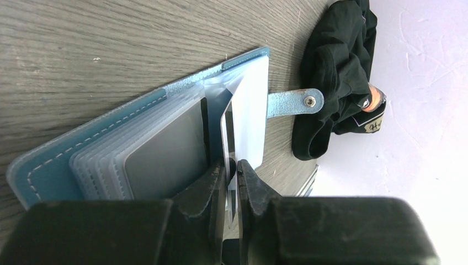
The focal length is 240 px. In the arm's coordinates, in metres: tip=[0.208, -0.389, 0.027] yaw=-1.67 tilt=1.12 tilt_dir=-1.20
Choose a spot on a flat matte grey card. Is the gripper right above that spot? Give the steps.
Flat matte grey card: pixel (166, 160)
Where the gripper would land: (213, 157)
Error right in the picture: about -0.051 m
Error up in the picture: about 0.030 m
Picture right, in the arm's axes = (cos(yaw), sin(yaw)) = (cos(-1.67), sin(-1.67)) = (-0.099, -0.995)
Picture up, in the arm's axes = (-sin(yaw), cos(yaw)) = (0.995, -0.099)
Move = error right * picture right + error up * picture up = -0.051 * (-0.099, -0.995) + 0.030 * (0.995, -0.099) = (0.035, 0.048) m
Target = tip + move = (0.208, -0.389) + (0.035, 0.048) = (0.243, -0.341) m
Length of the move = sqrt(0.035^2 + 0.048^2) = 0.059 m
Lined up (within 0.02 m)? 0.059 >= 0.02, so no
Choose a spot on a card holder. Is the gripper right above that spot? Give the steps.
Card holder: pixel (44, 176)
Where the gripper would land: (213, 157)
Error right in the picture: about -0.088 m
Error up in the picture: about 0.044 m, after correcting for the viewing angle (in raw pixels, the point is below the landing spot)
Picture right, in the arm's axes = (cos(yaw), sin(yaw)) = (cos(-1.67), sin(-1.67)) = (-0.099, -0.995)
Picture up, in the arm's axes = (-sin(yaw), cos(yaw)) = (0.995, -0.099)
Move = error right * picture right + error up * picture up = -0.088 * (-0.099, -0.995) + 0.044 * (0.995, -0.099) = (0.052, 0.083) m
Target = tip + move = (0.208, -0.389) + (0.052, 0.083) = (0.260, -0.306) m
Length of the move = sqrt(0.052^2 + 0.083^2) = 0.098 m
Lined up (within 0.02 m)? 0.098 >= 0.02, so no
